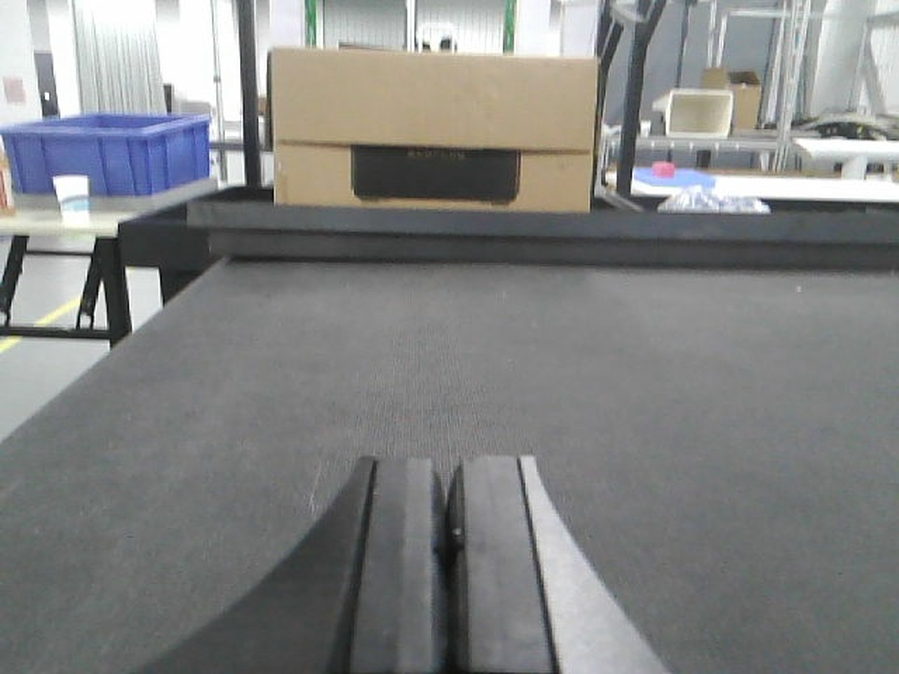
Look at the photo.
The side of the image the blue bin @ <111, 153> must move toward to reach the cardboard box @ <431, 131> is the right.
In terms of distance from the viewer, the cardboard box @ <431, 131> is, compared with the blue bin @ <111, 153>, closer.
